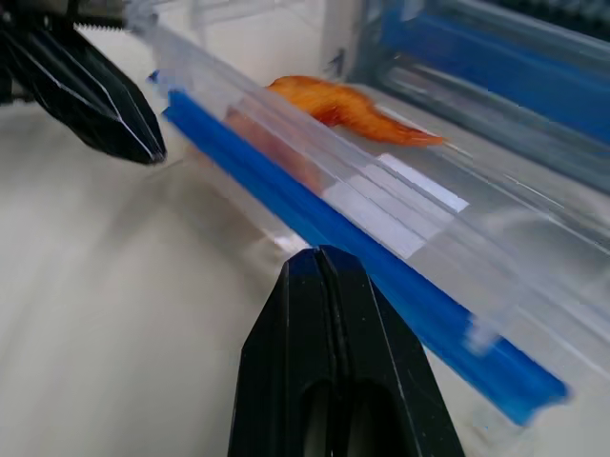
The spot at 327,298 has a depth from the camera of 7.0 cm.
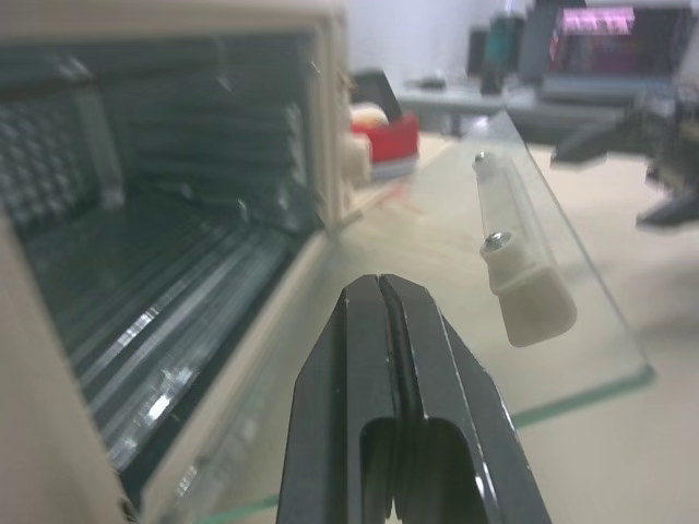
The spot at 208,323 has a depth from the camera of 24.4 cm.
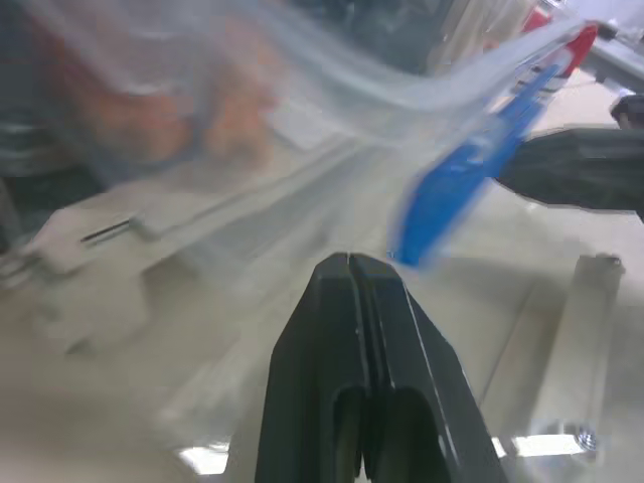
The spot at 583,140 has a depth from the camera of 14.6 cm.
